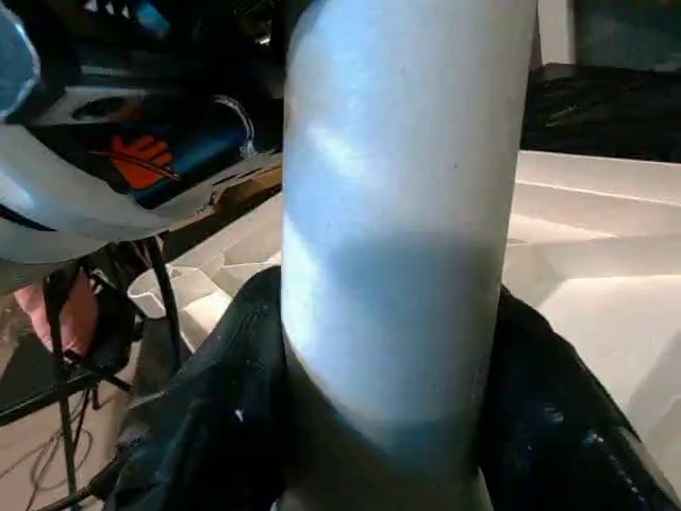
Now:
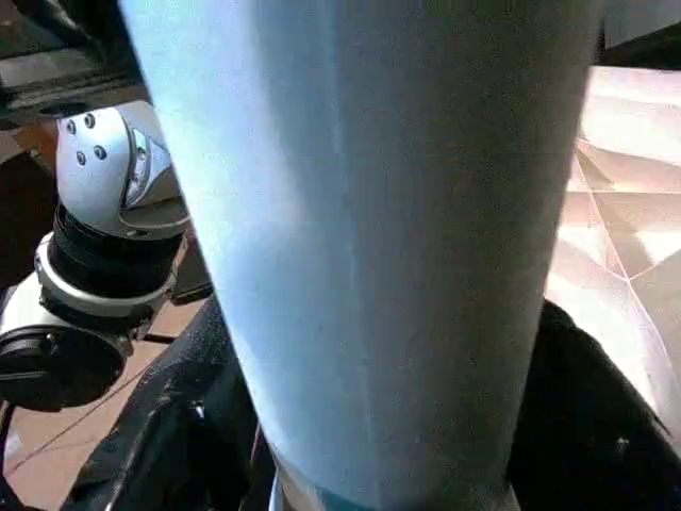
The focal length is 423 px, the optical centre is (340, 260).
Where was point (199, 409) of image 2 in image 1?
moved
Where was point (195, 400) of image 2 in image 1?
on the gripper
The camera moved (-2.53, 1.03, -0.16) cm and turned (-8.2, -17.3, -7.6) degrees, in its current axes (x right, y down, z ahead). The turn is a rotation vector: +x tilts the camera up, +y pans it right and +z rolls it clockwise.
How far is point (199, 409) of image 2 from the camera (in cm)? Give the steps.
Same point in image 1: it moved, so can't triangulate
Depth by eye ~ 6.5 cm
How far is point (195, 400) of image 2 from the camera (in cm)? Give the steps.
Same point in image 1: it moves with the camera, so can't triangulate
Depth by eye ~ 6.6 cm
